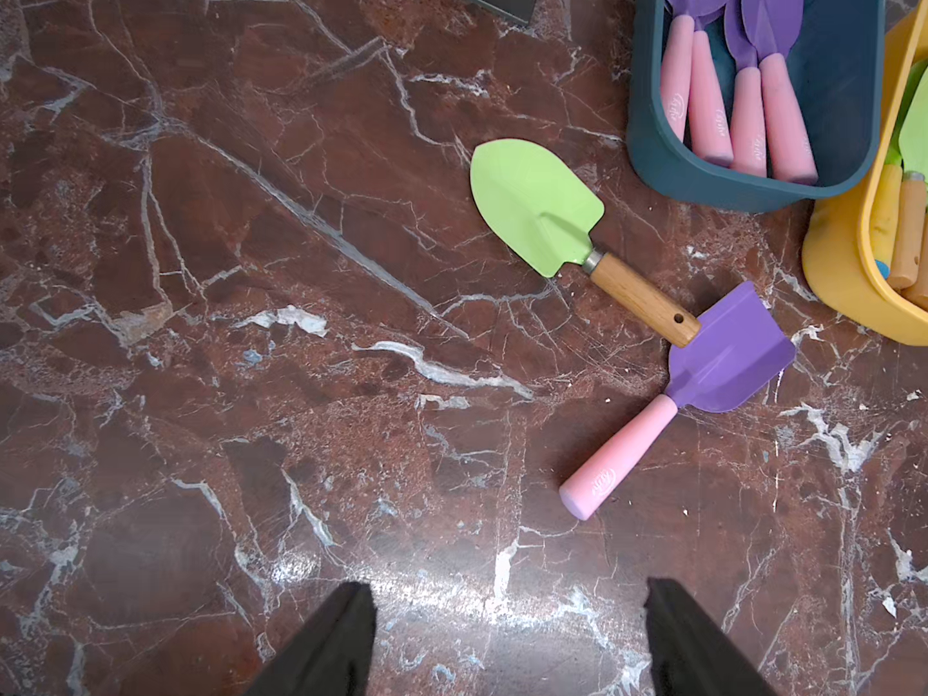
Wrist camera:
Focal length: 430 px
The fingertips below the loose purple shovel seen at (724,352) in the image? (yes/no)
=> yes
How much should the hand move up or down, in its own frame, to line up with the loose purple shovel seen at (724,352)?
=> 54 mm down
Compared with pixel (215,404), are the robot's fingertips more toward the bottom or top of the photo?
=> bottom
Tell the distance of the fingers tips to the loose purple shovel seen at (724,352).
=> 285 mm
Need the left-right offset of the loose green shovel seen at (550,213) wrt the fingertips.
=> 32 mm right
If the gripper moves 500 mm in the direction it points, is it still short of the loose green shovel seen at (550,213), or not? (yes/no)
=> no
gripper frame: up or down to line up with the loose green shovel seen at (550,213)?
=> up
